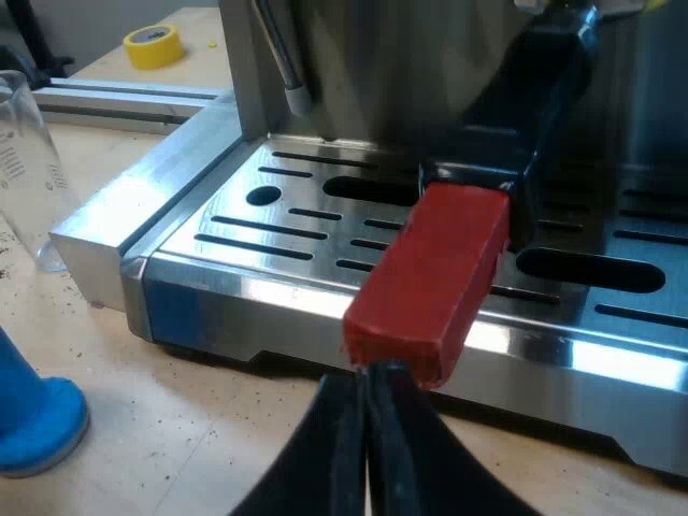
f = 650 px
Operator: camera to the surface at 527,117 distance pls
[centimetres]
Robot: Roughly 16.8 cm.
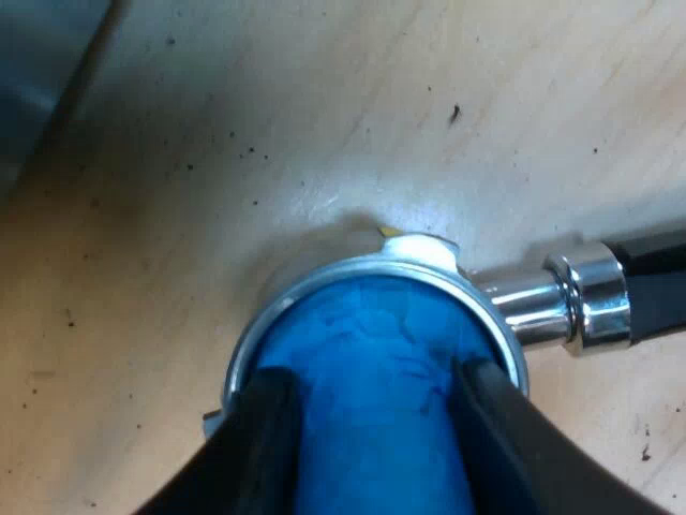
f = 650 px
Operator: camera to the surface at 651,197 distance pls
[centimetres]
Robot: Roughly 16.7 cm.
